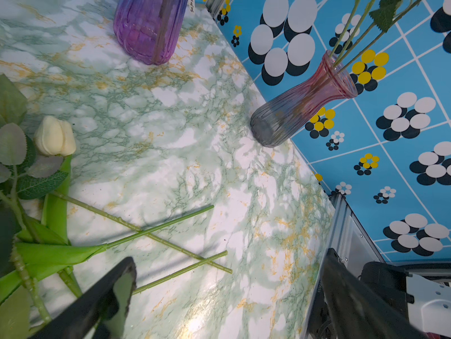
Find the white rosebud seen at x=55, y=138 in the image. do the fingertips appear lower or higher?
lower

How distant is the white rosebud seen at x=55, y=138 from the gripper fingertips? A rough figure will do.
233 millimeters

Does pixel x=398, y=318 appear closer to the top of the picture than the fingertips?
no

